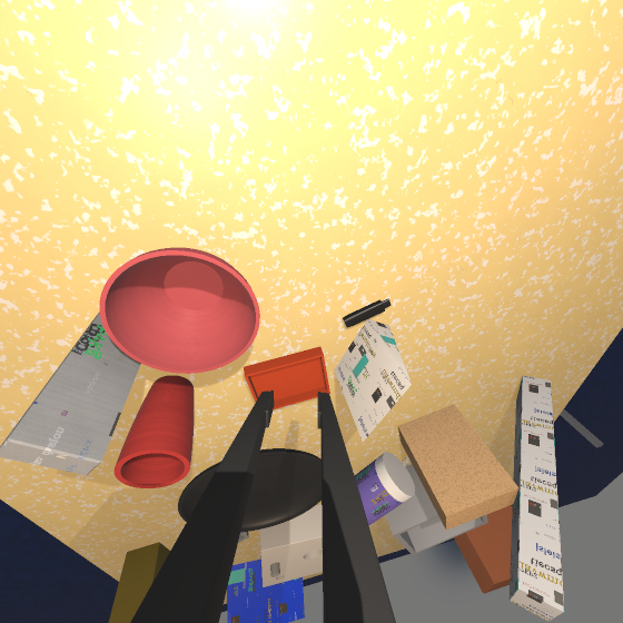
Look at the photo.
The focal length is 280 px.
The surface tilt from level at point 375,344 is 90 degrees.
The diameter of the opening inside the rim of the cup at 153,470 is 4.0cm.
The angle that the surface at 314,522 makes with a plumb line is 0 degrees.
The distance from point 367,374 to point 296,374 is 7.3cm.
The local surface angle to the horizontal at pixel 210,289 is 0 degrees.
